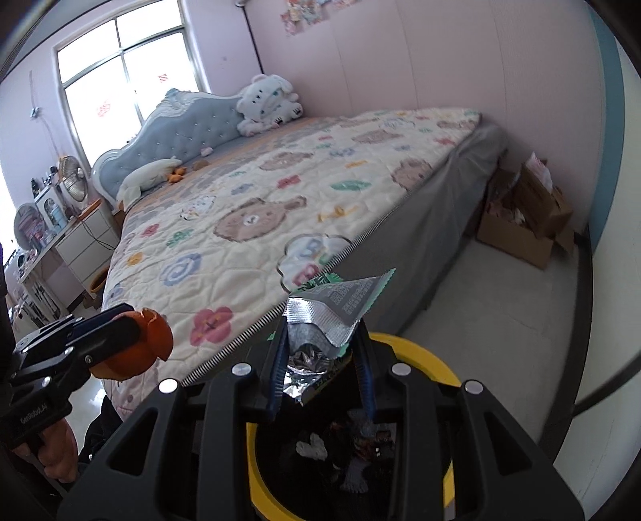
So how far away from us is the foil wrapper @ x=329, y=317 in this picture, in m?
Roughly 0.102m.
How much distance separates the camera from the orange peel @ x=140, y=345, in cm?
About 10.9cm.
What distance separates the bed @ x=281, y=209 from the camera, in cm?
Estimated at 57.9cm.
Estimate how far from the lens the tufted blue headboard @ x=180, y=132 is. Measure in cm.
Looks like 180.2cm.
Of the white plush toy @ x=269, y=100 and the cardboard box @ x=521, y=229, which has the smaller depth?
The cardboard box is closer to the camera.
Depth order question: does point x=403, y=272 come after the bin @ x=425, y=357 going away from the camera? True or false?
True
